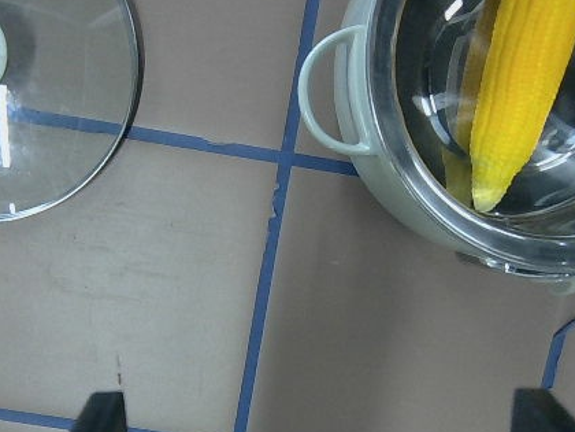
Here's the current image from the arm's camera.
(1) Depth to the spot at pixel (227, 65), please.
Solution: 454 mm
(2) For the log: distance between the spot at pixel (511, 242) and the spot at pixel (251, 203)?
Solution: 190 mm
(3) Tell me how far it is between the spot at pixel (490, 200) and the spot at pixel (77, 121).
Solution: 285 mm
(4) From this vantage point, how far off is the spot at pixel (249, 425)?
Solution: 482 mm
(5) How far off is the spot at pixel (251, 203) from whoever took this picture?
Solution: 464 mm
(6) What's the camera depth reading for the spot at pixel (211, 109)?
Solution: 456 mm
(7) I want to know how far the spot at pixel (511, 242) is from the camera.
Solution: 344 mm
